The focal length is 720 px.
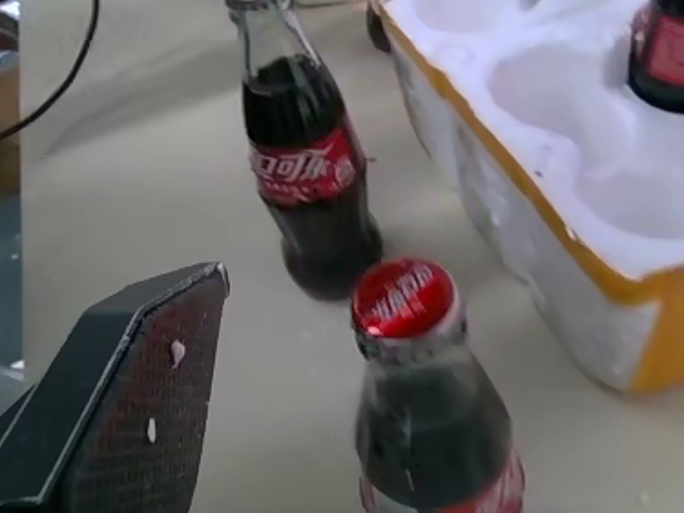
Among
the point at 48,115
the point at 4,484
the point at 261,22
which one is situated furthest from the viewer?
the point at 48,115

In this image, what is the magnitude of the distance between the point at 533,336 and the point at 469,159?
3.75 inches

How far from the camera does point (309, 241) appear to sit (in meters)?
0.360

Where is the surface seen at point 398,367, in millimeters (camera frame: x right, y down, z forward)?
(15, 28, 183)

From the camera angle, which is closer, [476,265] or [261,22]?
[261,22]

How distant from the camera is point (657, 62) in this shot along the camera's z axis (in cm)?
32.7

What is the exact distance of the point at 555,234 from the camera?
0.923 feet

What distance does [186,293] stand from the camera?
0.086 meters

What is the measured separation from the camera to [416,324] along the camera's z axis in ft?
0.581

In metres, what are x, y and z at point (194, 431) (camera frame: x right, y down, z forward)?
(-0.018, 0.021, 0.087)

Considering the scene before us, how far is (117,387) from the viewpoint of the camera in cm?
6.8

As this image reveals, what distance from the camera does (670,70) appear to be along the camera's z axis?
325mm

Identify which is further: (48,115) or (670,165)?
(48,115)

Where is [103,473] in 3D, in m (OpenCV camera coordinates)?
(-0.021, 0.019, 0.065)

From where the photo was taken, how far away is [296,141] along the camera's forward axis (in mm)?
321

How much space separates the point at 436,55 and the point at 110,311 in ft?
0.994

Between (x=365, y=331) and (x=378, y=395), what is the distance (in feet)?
0.082

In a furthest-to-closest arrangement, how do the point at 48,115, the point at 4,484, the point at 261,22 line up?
the point at 48,115, the point at 261,22, the point at 4,484

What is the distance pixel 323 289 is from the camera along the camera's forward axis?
0.386 m

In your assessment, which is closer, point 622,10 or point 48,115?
point 622,10

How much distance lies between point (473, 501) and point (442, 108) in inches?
8.61

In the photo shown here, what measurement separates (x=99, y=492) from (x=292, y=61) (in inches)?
10.48

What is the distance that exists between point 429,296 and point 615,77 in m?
0.223
